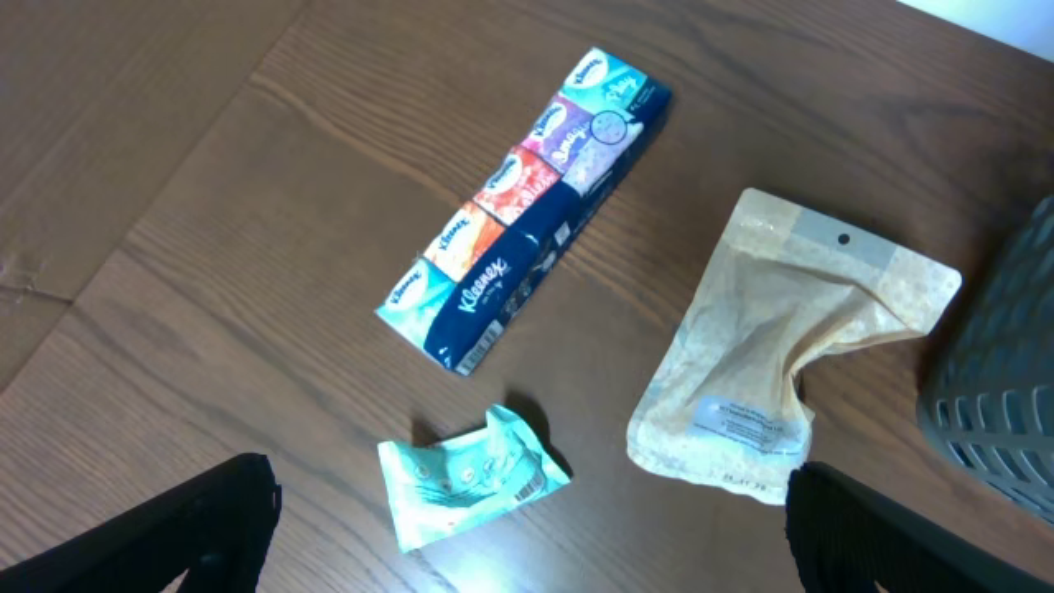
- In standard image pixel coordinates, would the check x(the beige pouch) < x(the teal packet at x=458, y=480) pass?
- No
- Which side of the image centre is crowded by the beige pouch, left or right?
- Right
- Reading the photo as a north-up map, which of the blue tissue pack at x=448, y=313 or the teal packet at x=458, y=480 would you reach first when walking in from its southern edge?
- The teal packet
